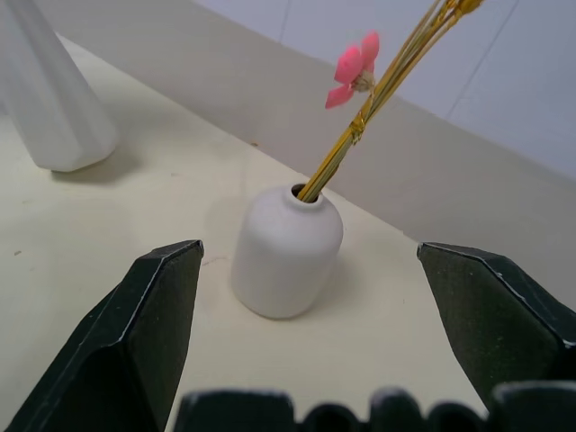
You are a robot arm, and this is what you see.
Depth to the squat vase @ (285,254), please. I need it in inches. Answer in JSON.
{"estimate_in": 8.7}

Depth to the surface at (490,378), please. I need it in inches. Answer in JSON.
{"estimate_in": 2.8}

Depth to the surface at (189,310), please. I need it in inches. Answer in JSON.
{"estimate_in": 3.6}

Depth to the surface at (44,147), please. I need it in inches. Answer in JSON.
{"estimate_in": 10.4}

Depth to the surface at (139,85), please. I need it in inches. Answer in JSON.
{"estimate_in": 19.7}

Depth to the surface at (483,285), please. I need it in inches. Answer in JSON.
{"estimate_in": 2.9}

